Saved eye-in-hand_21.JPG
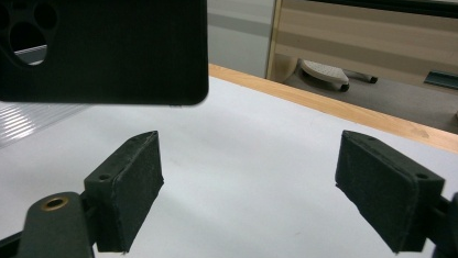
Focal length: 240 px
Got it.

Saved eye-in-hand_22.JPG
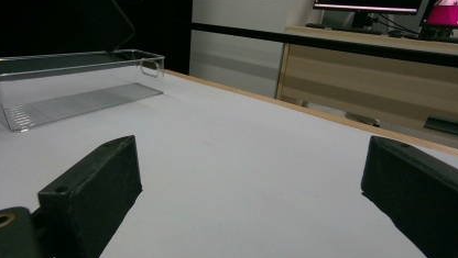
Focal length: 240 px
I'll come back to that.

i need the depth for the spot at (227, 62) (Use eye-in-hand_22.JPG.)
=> 169.7 cm
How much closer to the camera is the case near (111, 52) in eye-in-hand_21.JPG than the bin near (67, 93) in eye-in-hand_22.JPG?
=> 18.0 cm
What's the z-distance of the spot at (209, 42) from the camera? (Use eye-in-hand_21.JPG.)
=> 164.9 cm
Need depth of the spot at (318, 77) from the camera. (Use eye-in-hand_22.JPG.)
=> 141.0 cm
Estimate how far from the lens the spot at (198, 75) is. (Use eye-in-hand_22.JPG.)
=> 188.4 cm
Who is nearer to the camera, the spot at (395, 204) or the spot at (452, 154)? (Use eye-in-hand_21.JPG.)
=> the spot at (395, 204)
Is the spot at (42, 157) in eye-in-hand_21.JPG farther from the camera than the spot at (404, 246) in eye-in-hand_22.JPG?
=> yes
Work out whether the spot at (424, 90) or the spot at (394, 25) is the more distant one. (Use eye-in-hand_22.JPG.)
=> the spot at (394, 25)
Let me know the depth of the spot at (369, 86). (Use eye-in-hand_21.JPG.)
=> 183.4 cm
